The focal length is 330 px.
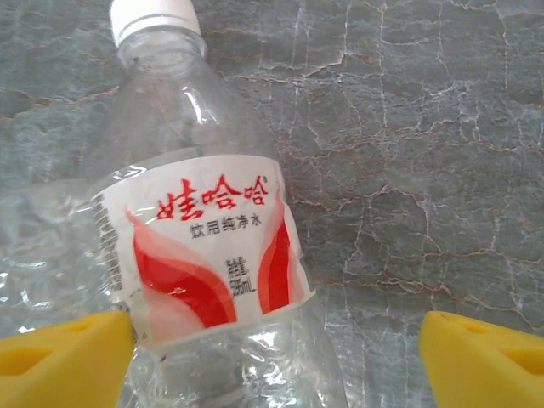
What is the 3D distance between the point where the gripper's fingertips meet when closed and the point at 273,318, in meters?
0.005

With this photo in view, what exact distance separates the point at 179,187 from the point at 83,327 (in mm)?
41

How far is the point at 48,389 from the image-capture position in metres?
0.061

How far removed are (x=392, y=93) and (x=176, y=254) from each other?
105 millimetres

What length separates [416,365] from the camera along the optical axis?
5.10 inches

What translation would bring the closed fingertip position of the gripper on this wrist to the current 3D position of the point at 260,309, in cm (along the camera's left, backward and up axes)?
(0.4, 0.5, 0.6)

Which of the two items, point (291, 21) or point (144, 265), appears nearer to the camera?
point (144, 265)

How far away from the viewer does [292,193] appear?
0.474 ft

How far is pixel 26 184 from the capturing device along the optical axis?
0.185 m

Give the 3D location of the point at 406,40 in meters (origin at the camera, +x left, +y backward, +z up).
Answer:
(-0.053, -0.133, 0.065)

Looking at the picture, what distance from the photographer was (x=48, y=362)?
6.4 centimetres

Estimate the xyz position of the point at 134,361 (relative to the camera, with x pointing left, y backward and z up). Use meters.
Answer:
(0.042, -0.098, -0.048)

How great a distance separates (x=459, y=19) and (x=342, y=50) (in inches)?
1.78

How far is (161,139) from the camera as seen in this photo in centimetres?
9.2

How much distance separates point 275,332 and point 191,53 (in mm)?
97

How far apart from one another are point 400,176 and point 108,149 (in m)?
0.106

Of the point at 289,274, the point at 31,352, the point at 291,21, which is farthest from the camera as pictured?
the point at 291,21

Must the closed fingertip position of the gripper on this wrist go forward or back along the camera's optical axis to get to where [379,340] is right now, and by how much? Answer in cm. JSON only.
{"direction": "forward", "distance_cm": 4.0}

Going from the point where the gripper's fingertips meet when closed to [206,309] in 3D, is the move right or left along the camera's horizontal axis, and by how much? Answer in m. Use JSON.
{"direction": "left", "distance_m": 0.018}

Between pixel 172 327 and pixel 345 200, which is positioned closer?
pixel 172 327

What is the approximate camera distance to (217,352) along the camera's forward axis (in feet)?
0.285

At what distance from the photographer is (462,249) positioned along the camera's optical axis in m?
0.126

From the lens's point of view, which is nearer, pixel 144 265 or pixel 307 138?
pixel 144 265

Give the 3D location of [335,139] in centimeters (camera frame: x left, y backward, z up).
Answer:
(-2.5, -14.0, 2.6)

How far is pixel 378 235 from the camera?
0.442 feet

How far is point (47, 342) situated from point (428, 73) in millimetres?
149

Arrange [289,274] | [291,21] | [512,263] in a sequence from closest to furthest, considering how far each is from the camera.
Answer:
[289,274] < [512,263] < [291,21]
